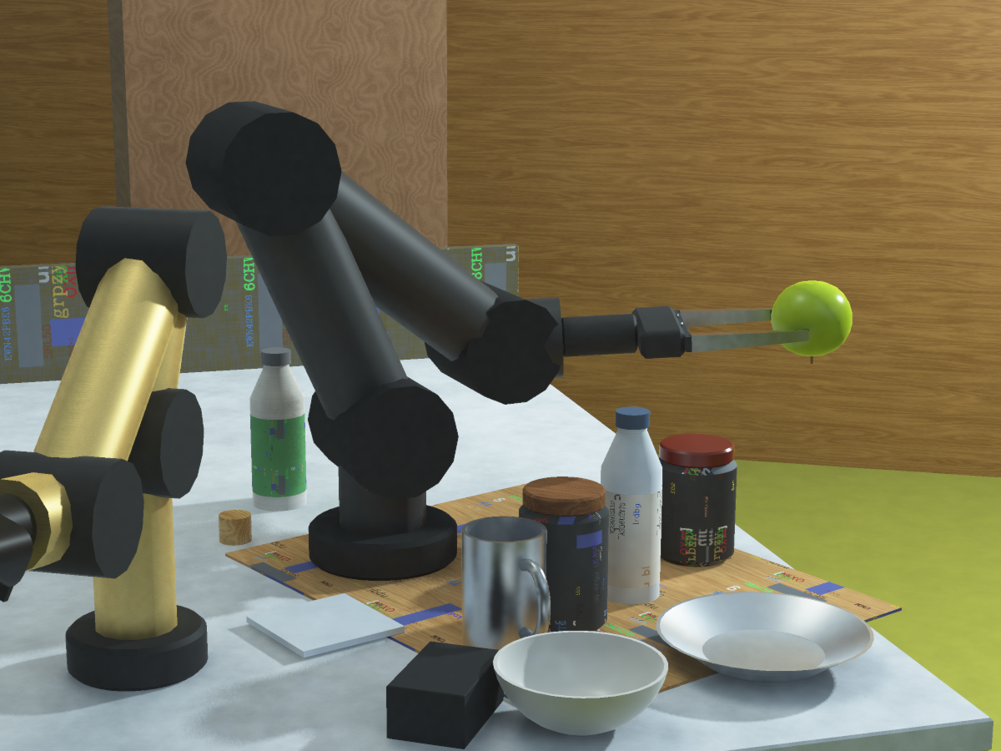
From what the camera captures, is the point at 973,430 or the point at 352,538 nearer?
the point at 352,538

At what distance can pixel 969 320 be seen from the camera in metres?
4.192

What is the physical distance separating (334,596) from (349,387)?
18.6cm

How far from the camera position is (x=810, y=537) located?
382.4cm

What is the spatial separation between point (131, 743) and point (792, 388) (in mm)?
3147

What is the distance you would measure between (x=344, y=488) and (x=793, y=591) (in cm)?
42.1

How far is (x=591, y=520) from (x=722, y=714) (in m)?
0.207

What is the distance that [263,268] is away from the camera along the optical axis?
161.0cm

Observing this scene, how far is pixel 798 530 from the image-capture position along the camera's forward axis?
12.705 feet

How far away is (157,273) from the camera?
4.643ft

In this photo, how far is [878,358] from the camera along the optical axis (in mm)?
4260

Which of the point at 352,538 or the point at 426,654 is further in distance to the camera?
the point at 352,538

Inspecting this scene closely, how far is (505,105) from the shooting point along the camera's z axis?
14.202 ft

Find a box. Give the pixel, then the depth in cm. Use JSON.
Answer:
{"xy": [443, 695], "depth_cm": 132.3}

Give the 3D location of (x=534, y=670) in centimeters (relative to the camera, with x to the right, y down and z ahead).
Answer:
(2.6, 22.7, 140.8)

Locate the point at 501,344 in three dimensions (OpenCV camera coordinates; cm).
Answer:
(0.1, -3.1, 180.7)

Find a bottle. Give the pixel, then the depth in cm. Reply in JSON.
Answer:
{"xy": [278, 435], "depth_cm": 185.9}

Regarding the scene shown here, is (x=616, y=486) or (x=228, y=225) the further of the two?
(x=228, y=225)

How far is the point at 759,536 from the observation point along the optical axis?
382.8 cm
